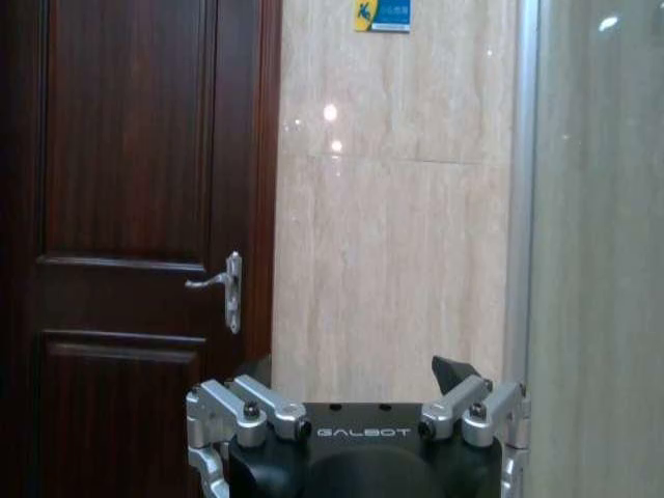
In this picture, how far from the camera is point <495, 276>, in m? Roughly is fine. 0.70 m
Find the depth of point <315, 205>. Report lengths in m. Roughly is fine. 0.72 m
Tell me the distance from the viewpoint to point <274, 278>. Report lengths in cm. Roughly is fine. 72 cm
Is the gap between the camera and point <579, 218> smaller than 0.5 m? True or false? False
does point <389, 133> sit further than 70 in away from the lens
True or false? False
